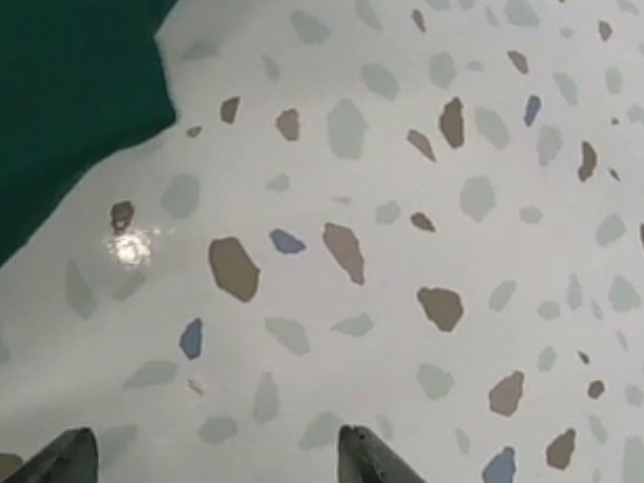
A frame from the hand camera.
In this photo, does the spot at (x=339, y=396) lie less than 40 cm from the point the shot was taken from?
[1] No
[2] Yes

2

